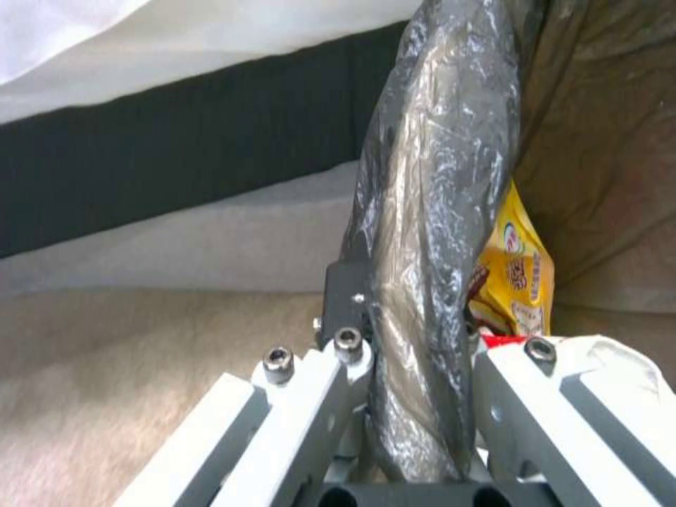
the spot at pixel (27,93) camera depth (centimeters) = 23.3
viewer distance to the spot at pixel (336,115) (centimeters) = 33.6
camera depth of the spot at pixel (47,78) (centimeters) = 23.2
